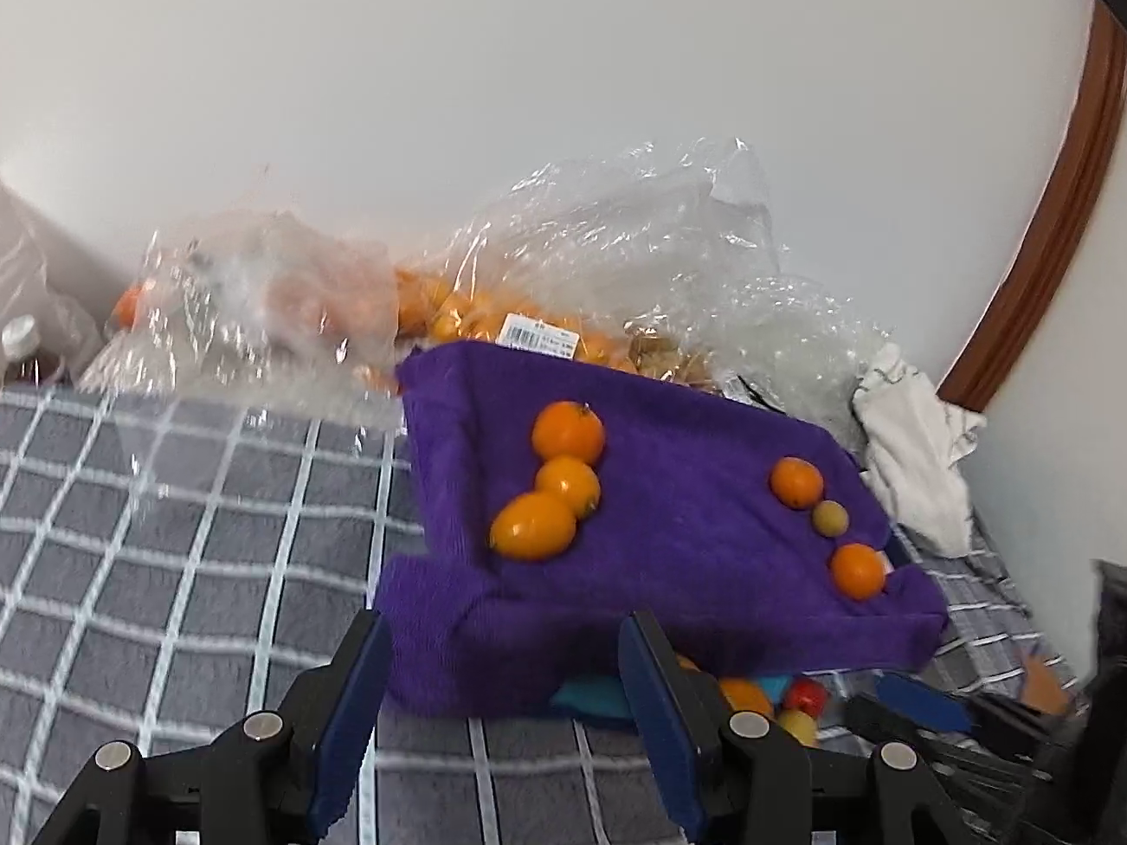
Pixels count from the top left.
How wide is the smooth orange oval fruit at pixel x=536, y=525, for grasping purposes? approximately 40 mm
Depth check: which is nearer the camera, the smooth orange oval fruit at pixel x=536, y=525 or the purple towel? the smooth orange oval fruit
